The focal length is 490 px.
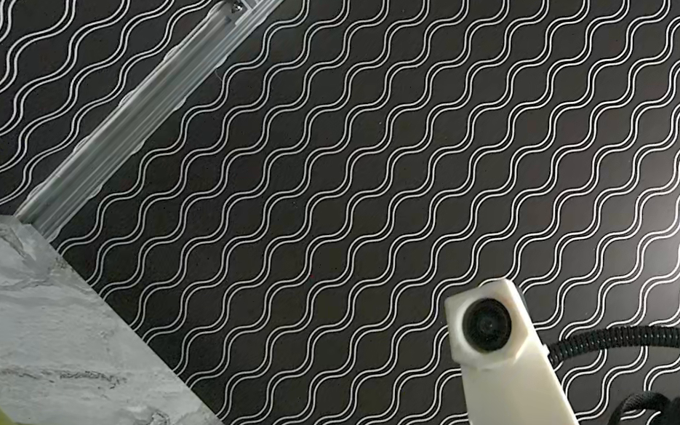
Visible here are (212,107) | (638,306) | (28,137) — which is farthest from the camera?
(212,107)

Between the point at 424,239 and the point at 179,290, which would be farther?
the point at 179,290

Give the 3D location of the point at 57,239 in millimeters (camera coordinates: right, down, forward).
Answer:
(-331, 32, 711)

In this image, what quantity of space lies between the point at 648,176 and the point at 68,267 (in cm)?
71.9

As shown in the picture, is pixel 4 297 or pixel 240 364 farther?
pixel 240 364

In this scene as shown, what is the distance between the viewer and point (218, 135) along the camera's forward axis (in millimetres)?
687

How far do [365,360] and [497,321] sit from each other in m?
0.45

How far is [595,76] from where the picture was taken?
0.57 m

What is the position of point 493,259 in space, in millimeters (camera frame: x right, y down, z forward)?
(194, 55, 592)

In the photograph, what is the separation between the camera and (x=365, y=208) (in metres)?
0.64

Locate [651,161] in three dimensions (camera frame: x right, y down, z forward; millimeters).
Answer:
(394, -63, 546)

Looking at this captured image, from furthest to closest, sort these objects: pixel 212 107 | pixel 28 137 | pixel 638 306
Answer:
pixel 212 107
pixel 28 137
pixel 638 306

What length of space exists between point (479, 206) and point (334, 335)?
0.789 feet

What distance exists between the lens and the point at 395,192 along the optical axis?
63.2 cm

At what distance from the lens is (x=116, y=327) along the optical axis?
0.65m

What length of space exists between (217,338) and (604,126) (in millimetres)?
553

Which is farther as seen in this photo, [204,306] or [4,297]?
[204,306]

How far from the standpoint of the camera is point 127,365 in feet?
1.98

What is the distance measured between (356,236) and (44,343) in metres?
0.32

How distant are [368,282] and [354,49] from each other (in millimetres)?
284

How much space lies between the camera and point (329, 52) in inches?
26.10

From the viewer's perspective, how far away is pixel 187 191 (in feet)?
2.27

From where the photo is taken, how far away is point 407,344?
2.027 feet
